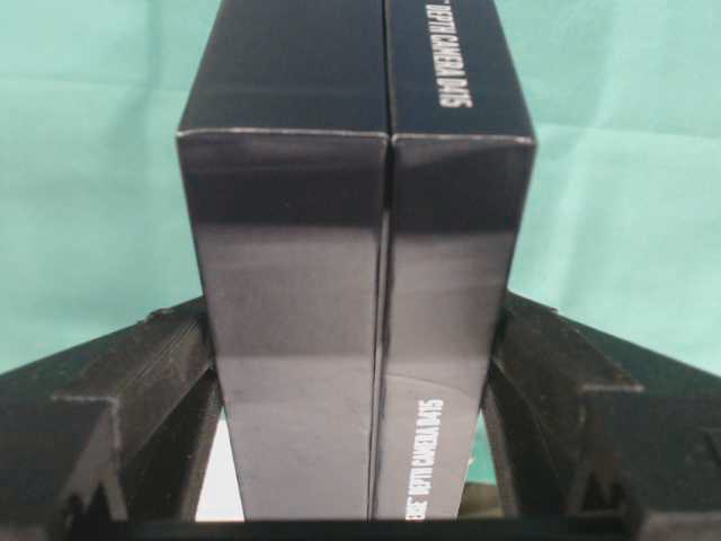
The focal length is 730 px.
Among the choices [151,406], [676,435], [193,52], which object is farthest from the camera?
[193,52]

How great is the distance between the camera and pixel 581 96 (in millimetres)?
391

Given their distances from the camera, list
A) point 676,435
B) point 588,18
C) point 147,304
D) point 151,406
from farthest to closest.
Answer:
point 147,304
point 588,18
point 151,406
point 676,435

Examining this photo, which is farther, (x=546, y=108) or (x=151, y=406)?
(x=546, y=108)

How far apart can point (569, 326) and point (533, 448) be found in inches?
0.85

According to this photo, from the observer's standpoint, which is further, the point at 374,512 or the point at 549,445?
the point at 374,512

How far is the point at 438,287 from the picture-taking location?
12.5cm

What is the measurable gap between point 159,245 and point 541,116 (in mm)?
247

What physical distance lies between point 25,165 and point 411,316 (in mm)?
406

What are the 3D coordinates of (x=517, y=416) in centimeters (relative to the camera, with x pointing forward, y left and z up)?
(12.8, -2.8, -2.4)

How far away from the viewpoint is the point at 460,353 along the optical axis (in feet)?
0.436

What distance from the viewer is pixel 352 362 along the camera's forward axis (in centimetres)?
13.4

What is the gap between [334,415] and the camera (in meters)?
0.142

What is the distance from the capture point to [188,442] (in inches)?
4.96

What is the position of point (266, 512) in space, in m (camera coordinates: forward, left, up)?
(0.157, 0.019, -0.050)

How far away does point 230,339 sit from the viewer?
135mm

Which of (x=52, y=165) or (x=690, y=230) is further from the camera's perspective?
(x=52, y=165)

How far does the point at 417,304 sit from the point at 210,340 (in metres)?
0.037

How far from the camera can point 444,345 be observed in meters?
0.132

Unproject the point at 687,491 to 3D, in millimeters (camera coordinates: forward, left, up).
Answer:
(78, -35, -22)

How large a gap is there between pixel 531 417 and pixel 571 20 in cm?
30.9

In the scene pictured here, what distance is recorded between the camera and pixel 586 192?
0.410 meters
